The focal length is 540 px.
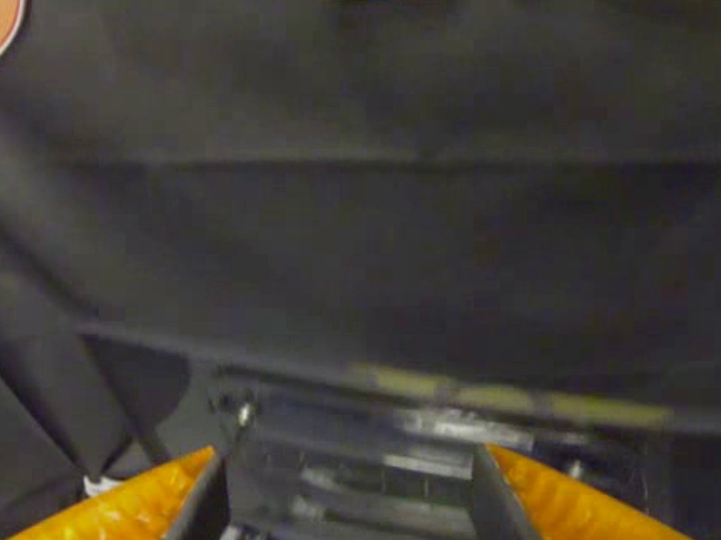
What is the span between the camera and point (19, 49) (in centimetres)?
48.7

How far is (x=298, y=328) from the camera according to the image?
0.640 meters

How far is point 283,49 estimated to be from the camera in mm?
421

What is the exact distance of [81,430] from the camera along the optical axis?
1.010m

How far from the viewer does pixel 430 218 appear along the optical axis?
0.494m

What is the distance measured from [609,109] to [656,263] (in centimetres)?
18.1

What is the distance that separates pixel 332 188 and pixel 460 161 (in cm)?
12.7

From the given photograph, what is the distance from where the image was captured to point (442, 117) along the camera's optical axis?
16.77 inches

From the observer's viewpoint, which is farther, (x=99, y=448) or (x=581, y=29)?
(x=99, y=448)

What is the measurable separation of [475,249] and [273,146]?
221 millimetres

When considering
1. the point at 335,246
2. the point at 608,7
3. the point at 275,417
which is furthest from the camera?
the point at 335,246

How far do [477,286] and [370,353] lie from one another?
0.175 m

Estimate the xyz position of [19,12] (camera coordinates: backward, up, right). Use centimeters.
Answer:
(-45.2, 33.3, -39.1)

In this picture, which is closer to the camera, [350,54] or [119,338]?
[119,338]

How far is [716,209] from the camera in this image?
41.0cm

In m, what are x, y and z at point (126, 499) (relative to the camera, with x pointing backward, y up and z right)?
(-0.113, -0.066, -0.057)

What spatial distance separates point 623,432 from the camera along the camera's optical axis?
0.590 ft

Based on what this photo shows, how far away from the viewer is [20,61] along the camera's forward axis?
49.7 centimetres

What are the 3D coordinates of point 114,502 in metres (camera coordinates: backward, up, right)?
(-0.110, -0.066, -0.060)

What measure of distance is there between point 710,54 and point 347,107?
1.030 feet

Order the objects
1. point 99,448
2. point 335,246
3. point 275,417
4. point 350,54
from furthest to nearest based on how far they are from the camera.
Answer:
point 99,448
point 335,246
point 350,54
point 275,417
